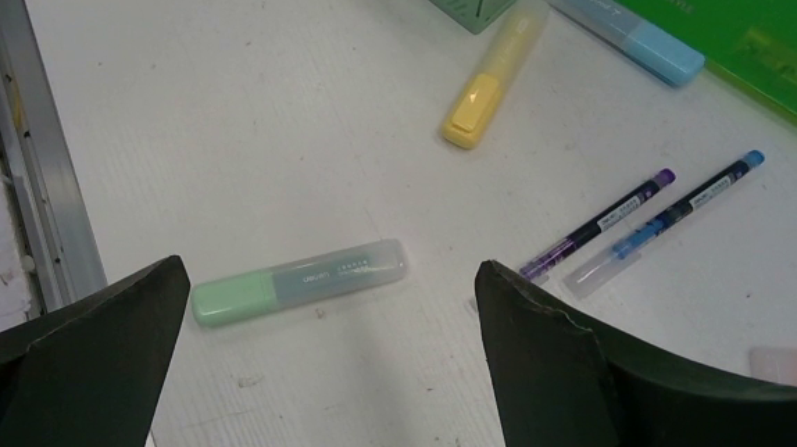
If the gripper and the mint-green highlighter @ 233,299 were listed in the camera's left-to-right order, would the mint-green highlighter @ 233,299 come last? No.
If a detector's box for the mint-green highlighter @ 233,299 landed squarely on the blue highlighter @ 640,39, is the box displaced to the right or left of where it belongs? Right.
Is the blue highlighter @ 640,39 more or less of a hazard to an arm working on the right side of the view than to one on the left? More.
